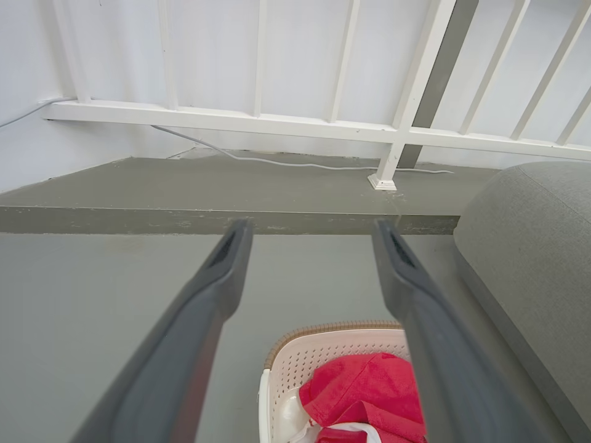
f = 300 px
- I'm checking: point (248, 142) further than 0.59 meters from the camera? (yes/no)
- yes
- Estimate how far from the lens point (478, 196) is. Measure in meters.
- 0.620 meters or so.
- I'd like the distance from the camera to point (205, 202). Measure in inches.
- The camera is 28.8 inches from point (205, 202).
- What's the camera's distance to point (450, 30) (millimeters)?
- Approximately 801 millimeters.
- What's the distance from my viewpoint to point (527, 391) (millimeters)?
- Around 517 millimeters.
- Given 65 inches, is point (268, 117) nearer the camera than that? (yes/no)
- yes
